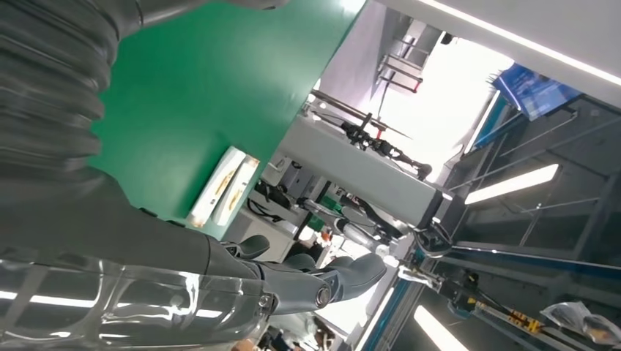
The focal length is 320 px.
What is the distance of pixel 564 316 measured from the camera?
3.689 ft

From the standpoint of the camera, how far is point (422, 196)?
163.0cm

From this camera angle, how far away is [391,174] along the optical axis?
1.66 meters

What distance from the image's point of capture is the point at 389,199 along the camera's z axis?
1.65 metres

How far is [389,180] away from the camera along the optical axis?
1.66 metres

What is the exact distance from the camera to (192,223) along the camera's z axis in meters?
0.67

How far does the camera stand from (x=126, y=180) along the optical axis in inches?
18.00

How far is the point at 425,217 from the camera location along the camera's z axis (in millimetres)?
1618

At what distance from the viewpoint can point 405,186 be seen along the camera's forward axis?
1647 mm
